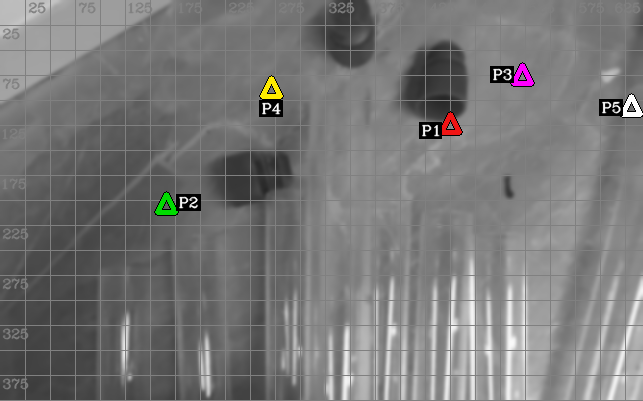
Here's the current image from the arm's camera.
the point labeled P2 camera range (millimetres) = 149
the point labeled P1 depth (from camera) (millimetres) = 139
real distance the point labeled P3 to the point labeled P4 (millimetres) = 84
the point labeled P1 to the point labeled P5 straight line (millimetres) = 56
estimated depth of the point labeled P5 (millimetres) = 131
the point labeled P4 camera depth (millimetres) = 151
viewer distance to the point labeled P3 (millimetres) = 138
